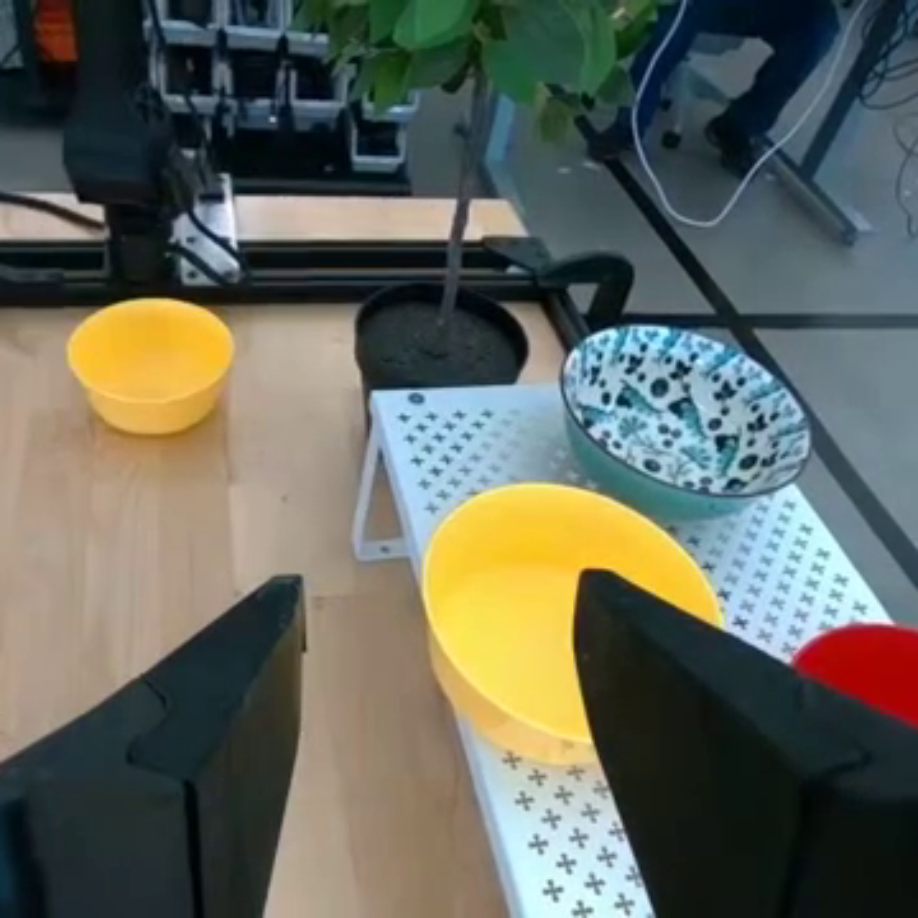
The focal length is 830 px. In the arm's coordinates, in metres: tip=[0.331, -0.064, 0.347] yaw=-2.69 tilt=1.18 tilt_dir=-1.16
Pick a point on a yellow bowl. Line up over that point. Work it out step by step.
Yellow bowl: pixel (516, 544)
Spot straight below the gripper: below the image
Gap right in the image ≈ 0.077 m
Gap up in the image ≈ 0.178 m
Image right, in the arm's axes = (cos(yaw), sin(yaw)) = (cos(-2.69), sin(-2.69)) = (-0.900, -0.436)
Image up, in the arm's axes = (-sin(yaw), cos(yaw)) = (0.436, -0.900)
Move = gap right · image right + gap up · image up = 0.077 · (-0.900, -0.436) + 0.178 · (0.436, -0.900) = (0.008, -0.194) m
Target = tip + move = (0.331, -0.064) + (0.008, -0.194) = (0.339, -0.258) m
Length of the move = √(0.008² + (-0.194)²) = 0.194 m
Already lined up (within 0.02 m)? 0.194 ≥ 0.02, so no
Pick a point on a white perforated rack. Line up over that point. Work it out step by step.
White perforated rack: pixel (465, 442)
Spot straight below the gripper: below the image
Gap right in the image ≈ 0.066 m
Gap up in the image ≈ 0.264 m
Image right, in the arm's axes = (cos(yaw), sin(yaw)) = (cos(-2.69), sin(-2.69)) = (-0.900, -0.436)
Image up, in the arm's axes = (-sin(yaw), cos(yaw)) = (0.436, -0.900)
Move = gap right · image right + gap up · image up = 0.066 · (-0.900, -0.436) + 0.264 · (0.436, -0.900) = (0.056, -0.266) m
Target = tip + move = (0.331, -0.064) + (0.056, -0.266) = (0.387, -0.330) m
Length of the move = √(0.056² + (-0.266)²) = 0.272 m
Already lined up (within 0.02 m)? 0.272 ≥ 0.02, so no
